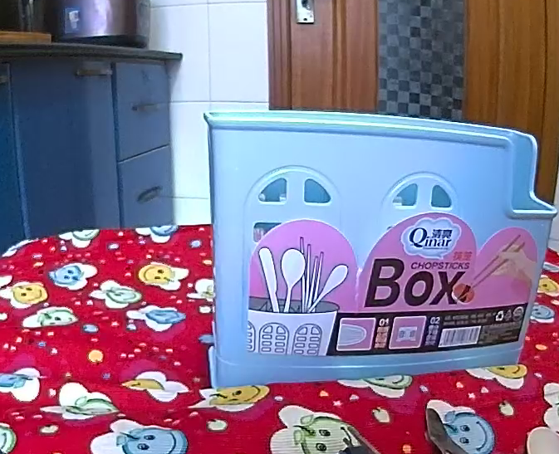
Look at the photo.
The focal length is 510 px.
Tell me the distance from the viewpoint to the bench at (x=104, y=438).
roughly 19.1 cm
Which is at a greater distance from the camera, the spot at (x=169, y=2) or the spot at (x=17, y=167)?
the spot at (x=169, y=2)
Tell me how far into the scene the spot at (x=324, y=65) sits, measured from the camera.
roughly 138.7 cm
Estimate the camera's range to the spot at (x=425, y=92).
roughly 138.9 cm
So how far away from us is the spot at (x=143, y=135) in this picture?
roughly 128.3 cm
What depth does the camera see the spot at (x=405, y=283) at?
roughly 24.4 cm
